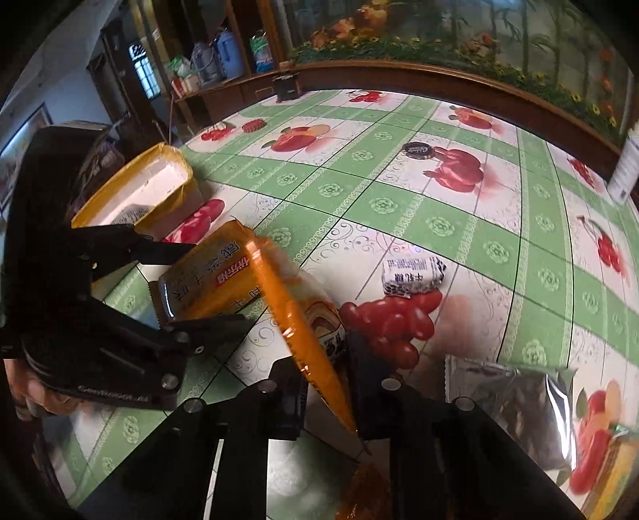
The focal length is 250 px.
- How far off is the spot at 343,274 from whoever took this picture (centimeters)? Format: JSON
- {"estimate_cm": 15.9}
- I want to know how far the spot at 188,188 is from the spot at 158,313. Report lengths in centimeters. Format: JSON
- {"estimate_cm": 13.0}
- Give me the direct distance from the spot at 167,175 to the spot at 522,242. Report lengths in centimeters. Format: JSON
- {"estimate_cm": 43.6}
